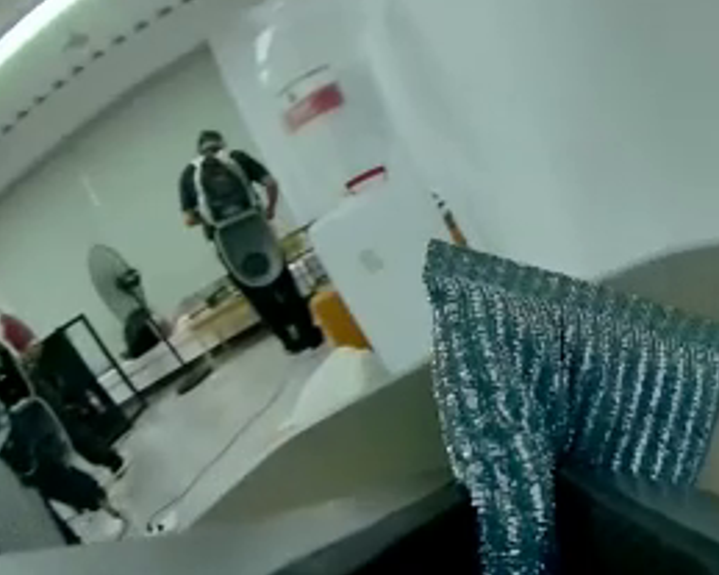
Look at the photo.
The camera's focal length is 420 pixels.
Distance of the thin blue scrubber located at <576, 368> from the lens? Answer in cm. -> 9.2 centimetres
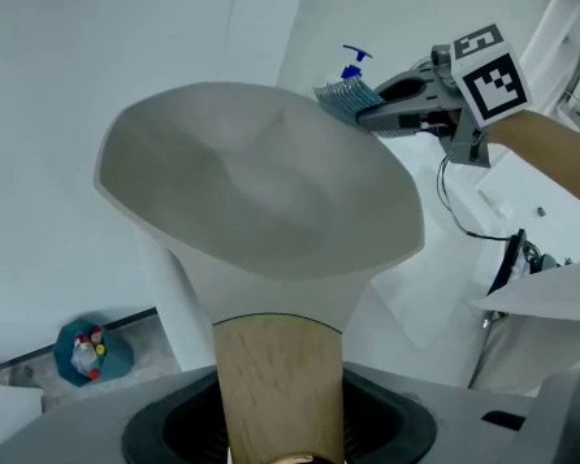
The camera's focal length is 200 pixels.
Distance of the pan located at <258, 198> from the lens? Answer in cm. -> 24.1 centimetres
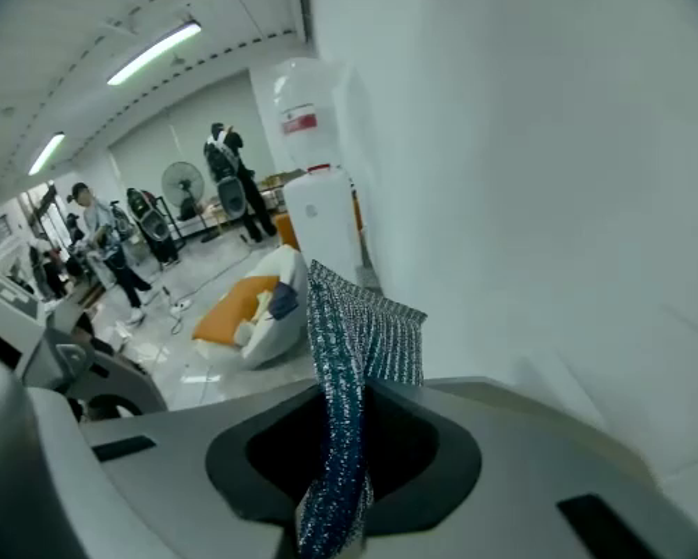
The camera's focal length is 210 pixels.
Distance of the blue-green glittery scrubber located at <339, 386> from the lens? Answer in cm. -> 9.2 centimetres
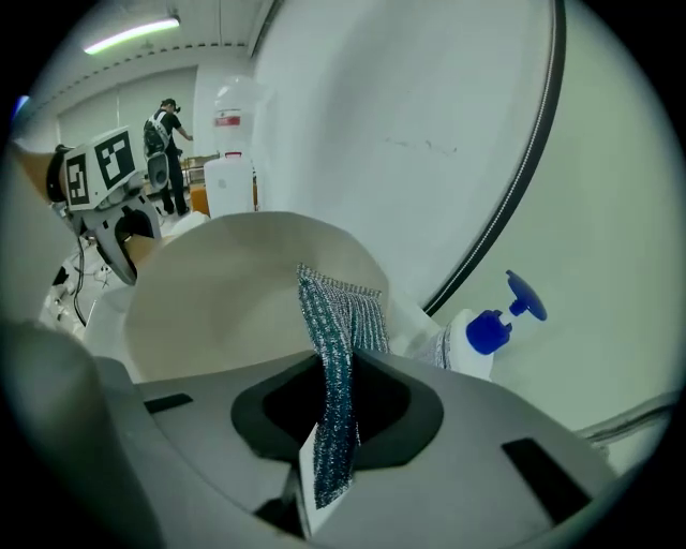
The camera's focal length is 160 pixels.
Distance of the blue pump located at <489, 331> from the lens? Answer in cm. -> 8.6 centimetres
